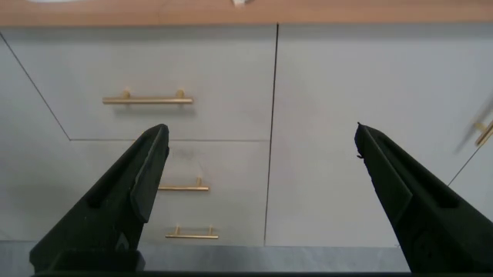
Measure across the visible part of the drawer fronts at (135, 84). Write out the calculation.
Actual size ≈ 37.6 cm
Edges: (37, 86), (270, 83)
Apparent size = √((270 - 37)² + (86 - 83)²) = 233 px
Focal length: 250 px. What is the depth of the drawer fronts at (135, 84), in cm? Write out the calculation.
Distance from the camera = focal length × actual size / apparent size = 250 × 37.6 / 233 = 40.3 cm
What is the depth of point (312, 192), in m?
0.573
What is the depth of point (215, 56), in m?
0.359
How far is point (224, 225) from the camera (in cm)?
67.4
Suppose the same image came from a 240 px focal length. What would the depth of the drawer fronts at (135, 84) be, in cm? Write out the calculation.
Distance from the camera = focal length × actual size / apparent size = 240 × 37.6 / 233 = 38.7 cm
